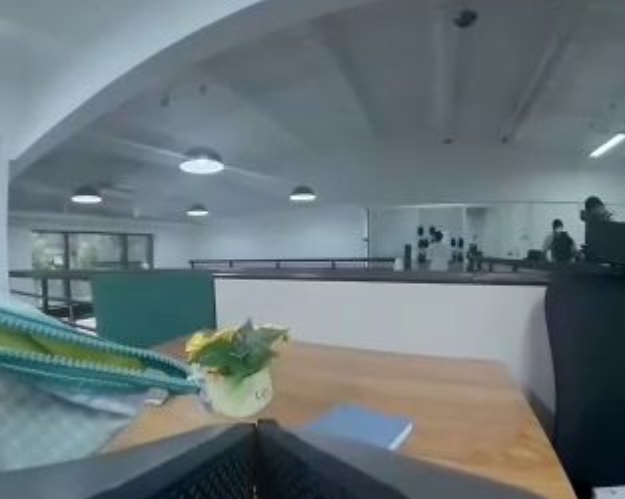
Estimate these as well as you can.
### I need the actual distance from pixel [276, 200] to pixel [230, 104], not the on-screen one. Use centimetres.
224 cm

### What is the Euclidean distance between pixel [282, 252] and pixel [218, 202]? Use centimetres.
156 cm

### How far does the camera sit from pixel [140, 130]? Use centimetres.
384 cm

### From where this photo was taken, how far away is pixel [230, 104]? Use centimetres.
384 cm

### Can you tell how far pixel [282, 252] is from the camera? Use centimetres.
586 cm

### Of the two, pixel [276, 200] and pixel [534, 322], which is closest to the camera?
pixel [534, 322]

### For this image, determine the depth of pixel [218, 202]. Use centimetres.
542 cm

